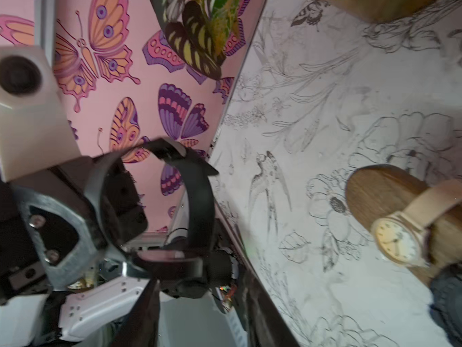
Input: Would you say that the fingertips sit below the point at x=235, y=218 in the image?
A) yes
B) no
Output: A
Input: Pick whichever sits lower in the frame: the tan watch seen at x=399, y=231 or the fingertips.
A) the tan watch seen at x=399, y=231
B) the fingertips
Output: B
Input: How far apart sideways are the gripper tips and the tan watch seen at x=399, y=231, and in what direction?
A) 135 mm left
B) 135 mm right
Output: B
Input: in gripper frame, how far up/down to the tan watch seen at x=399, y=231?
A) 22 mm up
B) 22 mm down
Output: B
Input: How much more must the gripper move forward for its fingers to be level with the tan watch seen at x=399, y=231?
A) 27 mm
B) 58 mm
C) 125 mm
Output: B
